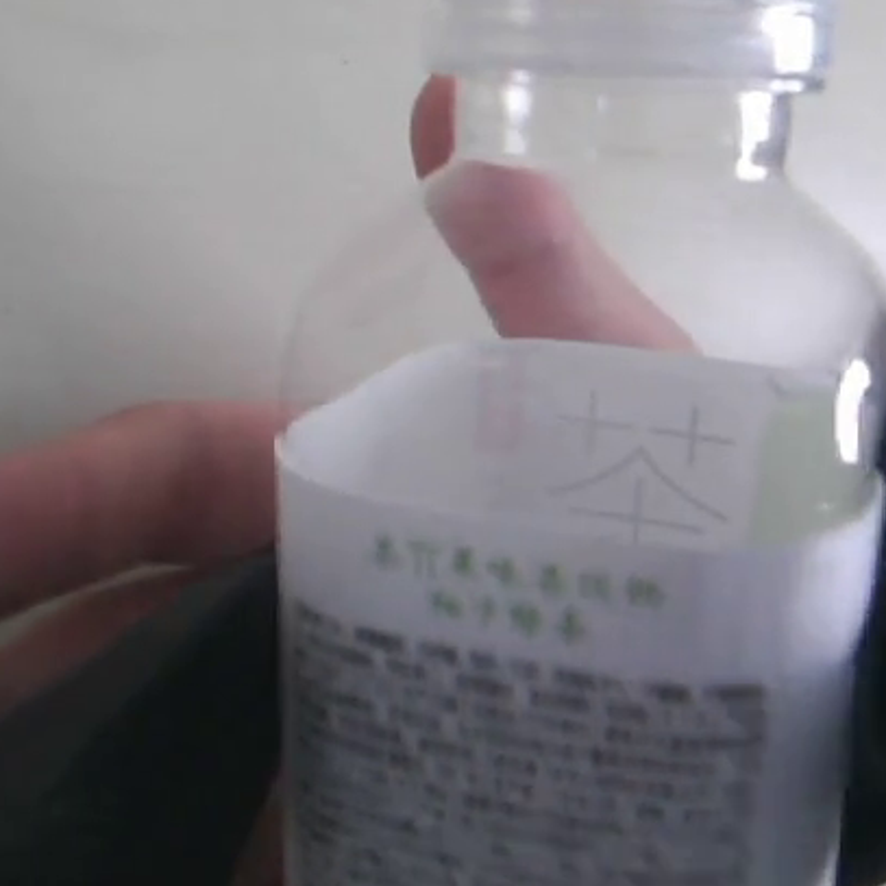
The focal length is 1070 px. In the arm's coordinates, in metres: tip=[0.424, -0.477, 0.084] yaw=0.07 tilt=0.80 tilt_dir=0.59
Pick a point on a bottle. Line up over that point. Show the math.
Bottle: pixel (588, 601)
Going straight down, the gripper lands at: (598, 642)
Gap right in the picture ≈ -0.020 m
Gap up in the picture ≈ 0.011 m
Picture right, in the arm's axes = (cos(yaw), sin(yaw)) = (cos(0.07), sin(0.07)) = (0.998, 0.070)
Picture up, in the arm's axes = (-sin(yaw), cos(yaw)) = (-0.070, 0.998)
Move = gap right * picture right + gap up * picture up = -0.020 * (0.998, 0.070) + 0.011 * (-0.070, 0.998) = (-0.021, 0.010) m
Target = tip + move = (0.424, -0.477) + (-0.021, 0.010) = (0.403, -0.467) m
Length of the move = sqrt((-0.021)^2 + 0.010^2) = 0.023 m
Already lined up (within 0.02 m)? 0.023 >= 0.02, so no
